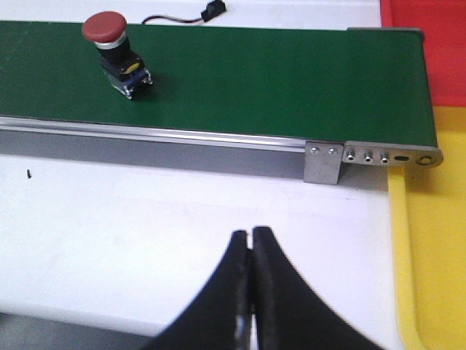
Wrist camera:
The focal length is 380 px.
how far is the hand from the yellow tray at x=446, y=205 at the finger tips
[millimeters]
Approx. 300 millimeters

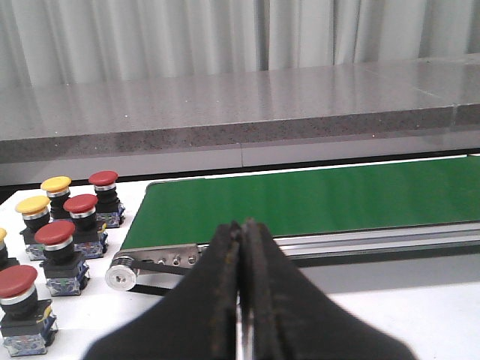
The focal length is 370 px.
how far is the hand from the green conveyor belt at the finger tips
[millimeters]
Approx. 370 millimeters

